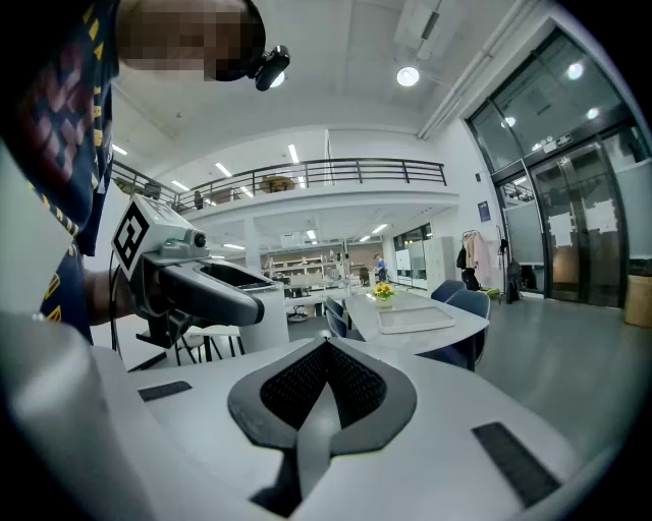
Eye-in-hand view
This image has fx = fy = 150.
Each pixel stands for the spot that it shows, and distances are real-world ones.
The direct distance between point <389, 166> and point <370, 196> works out to 1.27 m.
The direct distance between point <394, 244> and point <313, 123> works out to 6.03 m.
The direct distance between point <208, 228> and point <388, 151> works out to 5.35 m.
The camera is separated from point <208, 228> by 3.37 m.
Subtracting the depth of point <458, 293> from that of point <389, 166> gives 2.62 m.
Along the camera's viewing axis, point <394, 244> is 7.11 m out.
The distance between the lens and point <388, 151> is 3.62 m.
